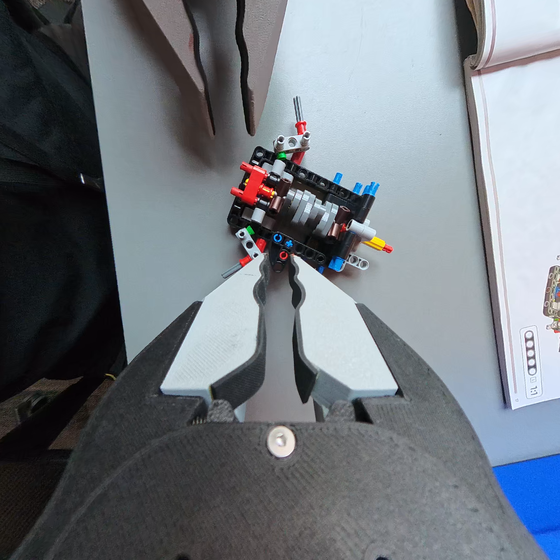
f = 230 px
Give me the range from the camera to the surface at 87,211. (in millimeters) 186mm
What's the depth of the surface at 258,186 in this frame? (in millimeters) 144mm
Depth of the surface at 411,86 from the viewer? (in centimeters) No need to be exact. 17cm
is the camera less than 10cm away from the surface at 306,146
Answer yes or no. no
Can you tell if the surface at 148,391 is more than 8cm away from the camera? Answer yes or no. no
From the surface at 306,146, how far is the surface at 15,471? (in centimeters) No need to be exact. 36cm
